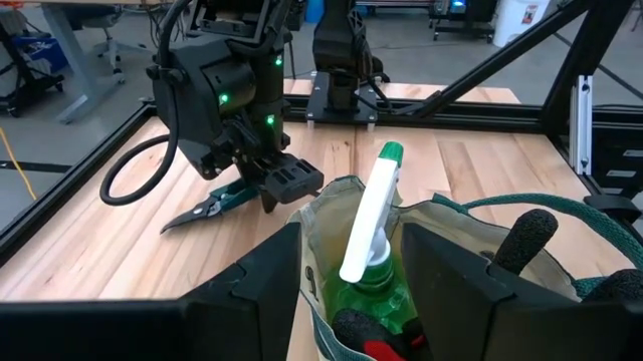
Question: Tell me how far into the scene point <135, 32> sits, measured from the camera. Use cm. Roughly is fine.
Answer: Roughly 339 cm.

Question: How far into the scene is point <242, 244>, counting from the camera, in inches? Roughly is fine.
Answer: Roughly 15 in.

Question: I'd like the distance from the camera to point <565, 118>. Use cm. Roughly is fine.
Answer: Roughly 53 cm.

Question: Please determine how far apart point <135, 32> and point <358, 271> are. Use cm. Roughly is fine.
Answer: Roughly 412 cm.

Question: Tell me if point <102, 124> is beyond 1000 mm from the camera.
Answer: Yes.

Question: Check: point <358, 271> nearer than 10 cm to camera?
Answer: No.

